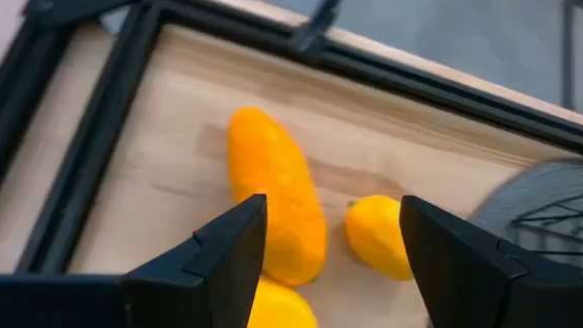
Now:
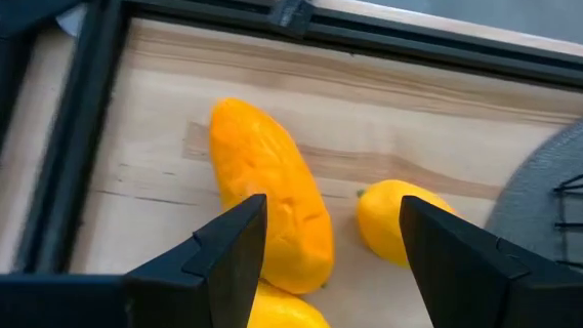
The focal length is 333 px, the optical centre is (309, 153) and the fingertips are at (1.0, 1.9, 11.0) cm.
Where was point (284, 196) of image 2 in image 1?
[292, 197]
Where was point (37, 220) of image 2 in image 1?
[57, 197]
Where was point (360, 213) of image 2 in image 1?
[349, 221]
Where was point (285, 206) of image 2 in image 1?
[292, 205]
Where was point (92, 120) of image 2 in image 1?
[119, 111]
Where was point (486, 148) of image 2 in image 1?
[459, 178]
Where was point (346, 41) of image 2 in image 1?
[353, 72]
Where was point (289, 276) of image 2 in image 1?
[287, 267]
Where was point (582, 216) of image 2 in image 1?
[533, 245]
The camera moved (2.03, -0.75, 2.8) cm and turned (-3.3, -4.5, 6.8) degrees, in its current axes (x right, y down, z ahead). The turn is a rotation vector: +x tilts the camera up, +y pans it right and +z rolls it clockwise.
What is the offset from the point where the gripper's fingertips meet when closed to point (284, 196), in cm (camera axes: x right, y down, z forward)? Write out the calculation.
In image 1: (292, 197)
Lens distortion: small
Without the rotation = (292, 197) rotated by (3.3, 4.5, -6.8) degrees = (322, 178)
Shift in x = 322 - 284 = 38 px
Pixels from centre = 322 - 309 = 13 px
Depth = (focal length × move right - pixels from centre × move ahead) / shift = (333 × 2.03 - 13 × 2.8) / 38 = (675.99 - 36.4) / 38 = 639.59 / 38 = 16.8 cm
Right of the camera = (x - centre x) × depth / focal length = (284 - 309) × 16.8 / 333 = -1.3 cm
Down from the camera = (y - centre y) × depth / focal length = (196 - 153) × 16.8 / 333 = 2.2 cm
From the fingertips = (right, down, depth) - fingertips = (-1.3, 2.2, 16.8) - (1.0, 1.9, 11.0) = (-2.3, 0.3, 5.8) cm
Would the fingertips close on that exact spot? no
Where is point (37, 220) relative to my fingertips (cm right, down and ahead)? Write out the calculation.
In image 1: (57, 197)
Lens distortion: small
Without the rotation = (57, 197) rotated by (3.3, 4.5, -6.8) degrees = (103, 202)
Shift in x = 103 - 37 = 66 px
Pixels from centre = 103 - 309 = -206 px
Depth = (focal length × move right - pixels from centre × move ahead) / shift = (333 × 2.03 - (-206) × 2.8) / 66 = (675.99 - (-576.8)) / 66 = 1252.79 / 66 = 19.0 cm
Right of the camera ≈ -15.8 cm
Down from the camera ≈ 3.9 cm
From the fingertips = (right, down, depth) - fingertips = (-15.8, 3.9, 19.0) - (1.0, 1.9, 11.0) = (-16.8, 2.0, 8.0) cm
Would the fingertips close on that exact spot? no
